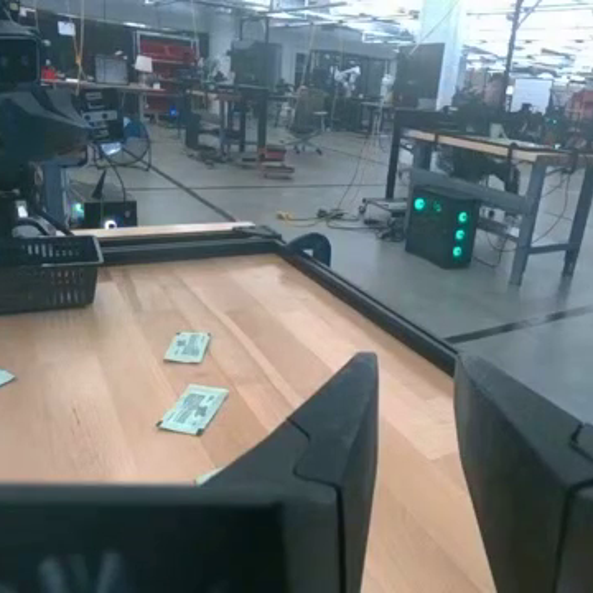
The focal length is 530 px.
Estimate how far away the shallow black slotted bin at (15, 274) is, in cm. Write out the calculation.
Actual size: about 7.5 cm
Edges: (11, 240), (14, 312)
Apparent size = sqrt((14 - 11)^2 + (312 - 240)^2) = 72 px
Depth = focal length * actual size / apparent size = 530 * 7.5 / 72 = 55.2 cm
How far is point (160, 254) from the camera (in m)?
0.749
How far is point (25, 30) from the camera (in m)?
0.481
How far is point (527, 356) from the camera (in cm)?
247.8
